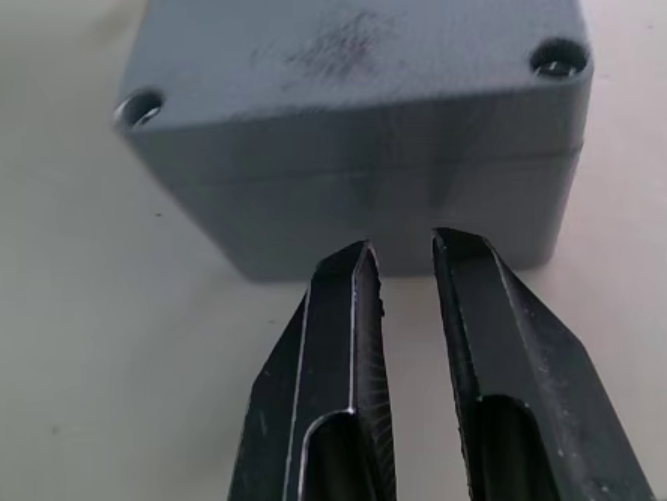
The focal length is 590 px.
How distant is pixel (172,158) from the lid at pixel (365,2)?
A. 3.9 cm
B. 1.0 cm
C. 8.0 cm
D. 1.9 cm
A.
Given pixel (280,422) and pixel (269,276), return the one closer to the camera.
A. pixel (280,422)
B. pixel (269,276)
A.
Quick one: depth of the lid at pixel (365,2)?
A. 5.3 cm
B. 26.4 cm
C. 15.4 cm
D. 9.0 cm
D.
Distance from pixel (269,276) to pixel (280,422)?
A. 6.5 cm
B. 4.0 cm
A.
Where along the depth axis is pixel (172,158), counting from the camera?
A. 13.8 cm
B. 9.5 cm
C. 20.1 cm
B.
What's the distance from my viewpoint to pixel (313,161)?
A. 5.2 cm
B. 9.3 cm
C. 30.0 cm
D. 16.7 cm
B.
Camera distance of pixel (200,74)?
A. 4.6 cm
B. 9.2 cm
B.
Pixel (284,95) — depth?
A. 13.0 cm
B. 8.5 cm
B.
